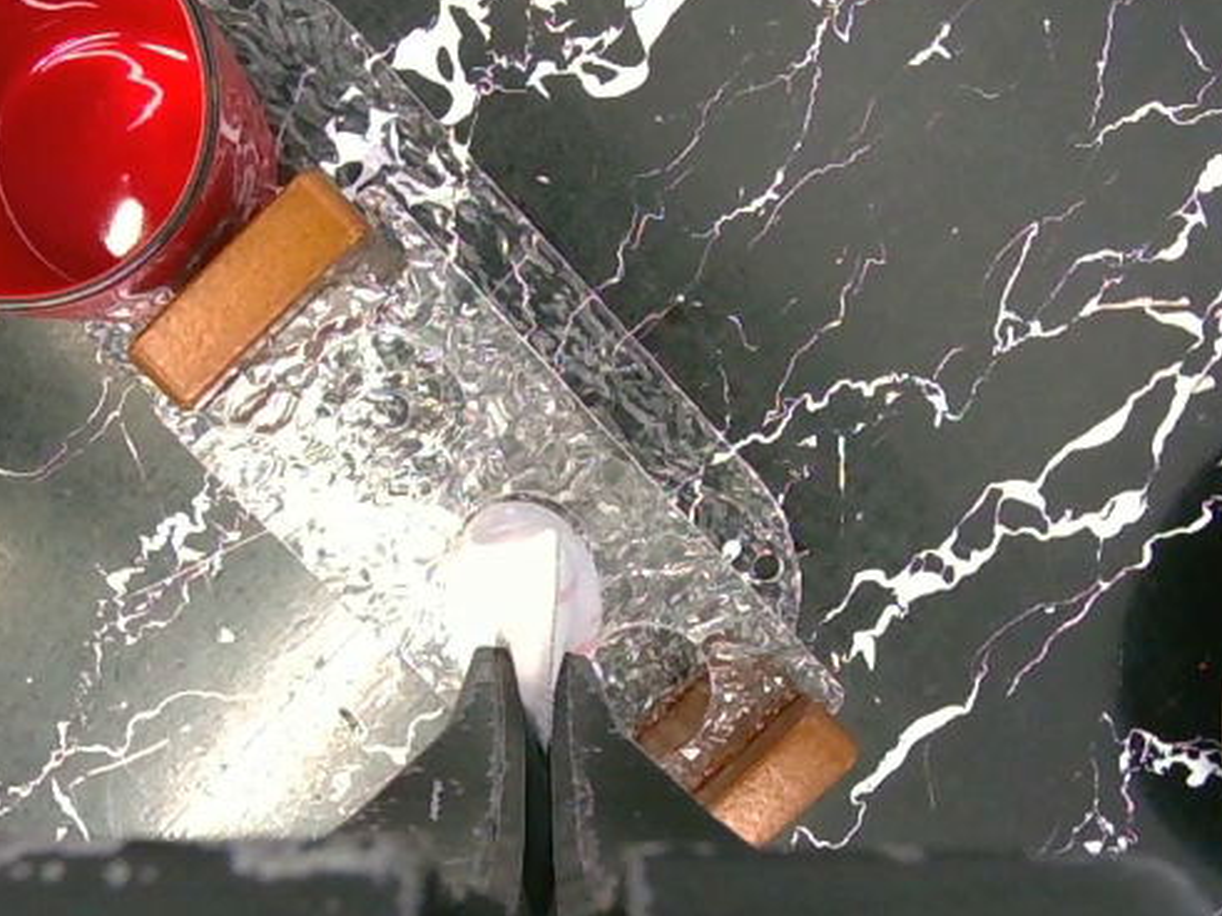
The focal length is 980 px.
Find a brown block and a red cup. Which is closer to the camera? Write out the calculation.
Brown block: pixel (309, 230), depth: about 21.1 cm
Red cup: pixel (28, 125), depth: about 26.5 cm
Comparison: 21.1 < 26.5
Closer: brown block
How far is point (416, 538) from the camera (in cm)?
23.5
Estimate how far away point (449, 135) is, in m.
0.286
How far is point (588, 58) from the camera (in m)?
0.286
